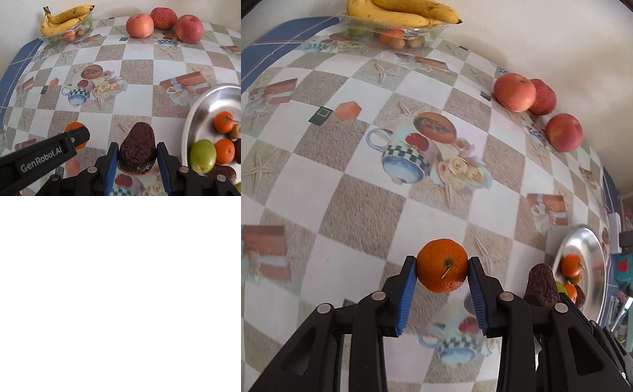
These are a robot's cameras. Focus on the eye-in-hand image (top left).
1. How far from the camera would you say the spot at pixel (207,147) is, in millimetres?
129 millimetres.
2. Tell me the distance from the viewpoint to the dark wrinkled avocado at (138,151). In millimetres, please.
Its depth is about 106 millimetres.
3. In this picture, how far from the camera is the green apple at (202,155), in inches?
The depth is 4.9 inches.
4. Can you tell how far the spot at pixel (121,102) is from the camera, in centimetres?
Its depth is about 22.6 centimetres.
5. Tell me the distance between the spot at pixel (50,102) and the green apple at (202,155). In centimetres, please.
Straight line: 30.6 centimetres.
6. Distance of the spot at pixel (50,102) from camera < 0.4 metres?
yes
